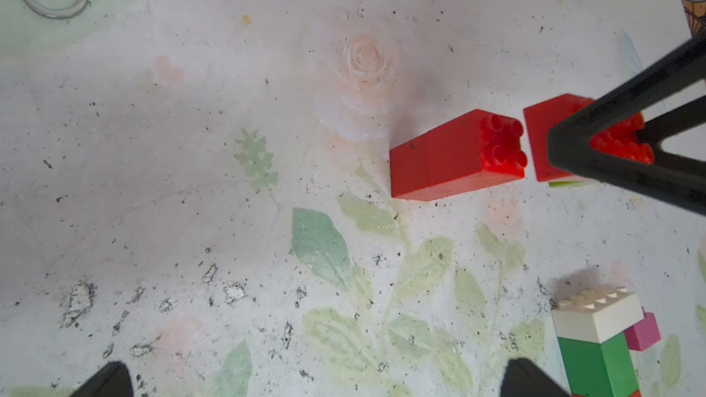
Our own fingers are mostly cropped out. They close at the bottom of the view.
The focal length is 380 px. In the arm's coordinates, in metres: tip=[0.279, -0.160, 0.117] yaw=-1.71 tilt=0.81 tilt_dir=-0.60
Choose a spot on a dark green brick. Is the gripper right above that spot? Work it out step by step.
Dark green brick: at (602, 374)
Going straight down, the gripper lands at: (228, 324)
Gap right in the picture ~ 0.262 m
Gap up in the picture ~ -0.045 m
Picture right, in the arm's axes = (cos(yaw), sin(yaw)) = (cos(-1.71), sin(-1.71)) = (-0.139, -0.990)
Picture up, in the arm's axes = (-sin(yaw), cos(yaw)) = (0.990, -0.139)
Move = gap right * picture right + gap up * picture up = 0.262 * (-0.139, -0.990) + (-0.045) * (0.990, -0.139) = (-0.081, -0.253) m
New position = tip + move = (0.279, -0.160) + (-0.081, -0.253) = (0.198, -0.413) m
Length of the move = sqrt((-0.081)**2 + (-0.253)**2) = 0.266 m
Lined up (within 0.02 m)? 0.266 >= 0.02, so no
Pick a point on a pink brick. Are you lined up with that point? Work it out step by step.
Pink brick: at (643, 334)
Going straight down, the gripper lands at: (228, 324)
Gap right in the picture ~ 0.315 m
Gap up in the picture ~ -0.023 m
Picture right, in the arm's axes = (cos(yaw), sin(yaw)) = (cos(-1.71), sin(-1.71)) = (-0.139, -0.990)
Picture up, in the arm's axes = (-sin(yaw), cos(yaw)) = (0.990, -0.139)
Move = gap right * picture right + gap up * picture up = 0.315 * (-0.139, -0.990) + (-0.023) * (0.990, -0.139) = (-0.067, -0.309) m
New position = tip + move = (0.279, -0.160) + (-0.067, -0.309) = (0.212, -0.469) m
Length of the move = sqrt((-0.067)**2 + (-0.309)**2) = 0.316 m
Lined up (within 0.02 m)? 0.316 >= 0.02, so no
